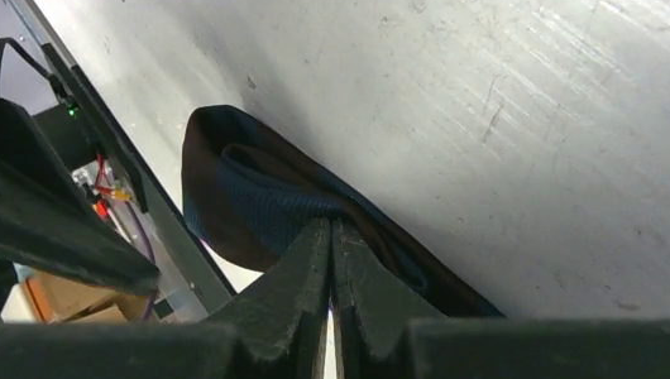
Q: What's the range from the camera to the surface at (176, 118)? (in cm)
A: 26.8
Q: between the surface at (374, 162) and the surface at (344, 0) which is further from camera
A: surface at (374, 162)
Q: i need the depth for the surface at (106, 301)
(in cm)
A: 109.5
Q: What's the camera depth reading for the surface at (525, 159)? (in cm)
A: 8.9
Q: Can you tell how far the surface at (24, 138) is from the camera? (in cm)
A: 15.9
